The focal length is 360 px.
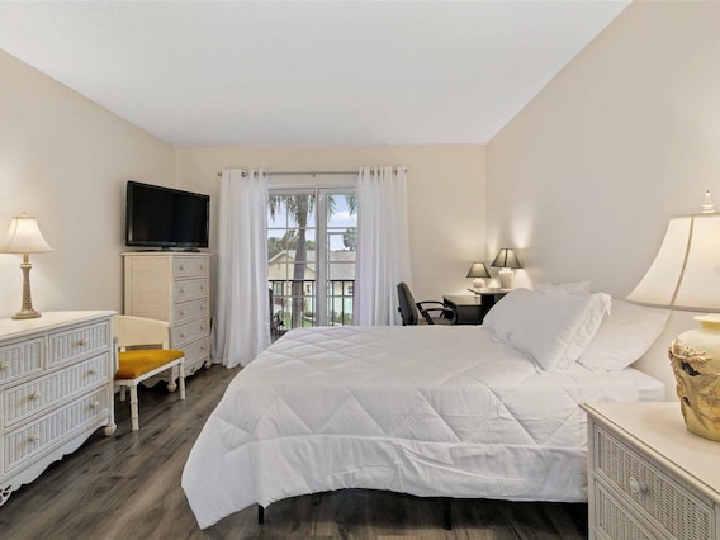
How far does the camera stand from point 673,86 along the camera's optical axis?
1.64 meters

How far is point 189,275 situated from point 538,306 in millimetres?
3121

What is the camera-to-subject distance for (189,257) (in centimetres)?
356

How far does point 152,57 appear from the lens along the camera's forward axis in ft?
7.59

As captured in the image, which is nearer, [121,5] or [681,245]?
[681,245]

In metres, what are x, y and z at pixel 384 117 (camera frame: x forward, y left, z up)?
(3.36, -0.23, 1.43)

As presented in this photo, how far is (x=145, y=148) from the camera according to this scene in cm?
367

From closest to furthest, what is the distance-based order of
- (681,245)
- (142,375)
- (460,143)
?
(681,245) → (142,375) → (460,143)

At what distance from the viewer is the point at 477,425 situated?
1.55 metres

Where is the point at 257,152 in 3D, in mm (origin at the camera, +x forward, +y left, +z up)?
(4240, 1221, 1399)

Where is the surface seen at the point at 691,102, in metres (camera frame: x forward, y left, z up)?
(1.56, -1.42, 0.72)

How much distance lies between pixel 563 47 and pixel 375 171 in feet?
7.07

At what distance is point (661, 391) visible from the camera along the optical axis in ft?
5.23

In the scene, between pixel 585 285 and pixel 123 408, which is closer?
pixel 585 285

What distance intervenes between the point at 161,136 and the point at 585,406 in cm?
436

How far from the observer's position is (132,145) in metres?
3.48

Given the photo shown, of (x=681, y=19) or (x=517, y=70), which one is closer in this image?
(x=681, y=19)

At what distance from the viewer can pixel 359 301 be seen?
165 inches

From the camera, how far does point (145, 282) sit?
131 inches

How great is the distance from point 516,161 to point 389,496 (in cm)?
296

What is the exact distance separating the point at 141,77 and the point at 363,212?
2.38 m

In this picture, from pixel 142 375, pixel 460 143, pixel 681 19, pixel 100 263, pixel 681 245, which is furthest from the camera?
pixel 460 143

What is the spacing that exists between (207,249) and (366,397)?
11.1 feet
